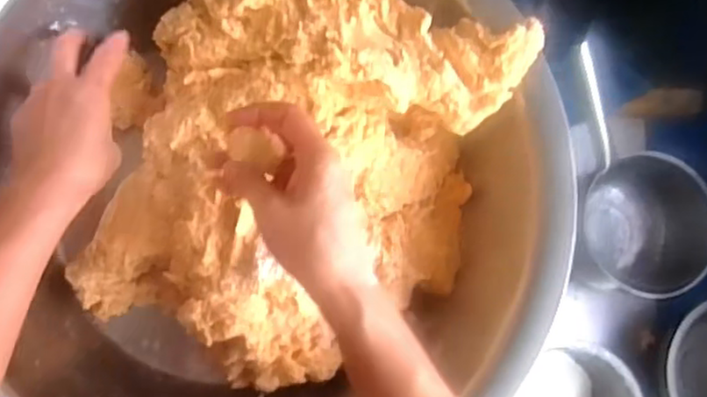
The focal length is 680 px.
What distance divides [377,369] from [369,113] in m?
0.223

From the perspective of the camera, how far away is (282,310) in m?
0.513

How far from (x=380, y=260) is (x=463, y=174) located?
0.351 feet

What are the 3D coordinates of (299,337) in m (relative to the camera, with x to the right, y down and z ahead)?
(-0.044, 0.110, 0.528)

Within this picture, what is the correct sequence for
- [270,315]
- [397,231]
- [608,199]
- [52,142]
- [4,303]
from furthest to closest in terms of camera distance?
[608,199] > [397,231] > [270,315] > [52,142] > [4,303]

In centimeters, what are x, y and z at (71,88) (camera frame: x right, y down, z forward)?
(-19.5, -7.6, 45.0)

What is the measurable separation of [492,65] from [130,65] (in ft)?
0.926

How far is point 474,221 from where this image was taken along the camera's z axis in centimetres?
58.1

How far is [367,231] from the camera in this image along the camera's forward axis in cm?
54.6

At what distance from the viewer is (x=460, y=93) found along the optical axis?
50.7 cm

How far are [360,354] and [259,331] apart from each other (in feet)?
0.466

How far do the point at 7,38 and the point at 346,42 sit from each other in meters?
0.240

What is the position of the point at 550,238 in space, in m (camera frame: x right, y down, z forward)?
(0.140, 0.030, 0.518)

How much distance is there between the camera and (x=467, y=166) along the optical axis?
0.588 metres

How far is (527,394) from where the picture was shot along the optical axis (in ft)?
2.738

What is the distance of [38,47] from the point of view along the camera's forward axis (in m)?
0.494

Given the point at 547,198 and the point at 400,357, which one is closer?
the point at 400,357

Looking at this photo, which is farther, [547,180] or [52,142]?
[547,180]

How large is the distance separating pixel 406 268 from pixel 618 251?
16.69 inches

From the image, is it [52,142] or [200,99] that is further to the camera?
[200,99]

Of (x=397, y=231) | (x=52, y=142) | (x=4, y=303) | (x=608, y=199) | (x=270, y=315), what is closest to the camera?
(x=4, y=303)

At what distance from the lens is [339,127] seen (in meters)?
0.521

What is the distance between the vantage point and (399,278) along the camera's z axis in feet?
1.832
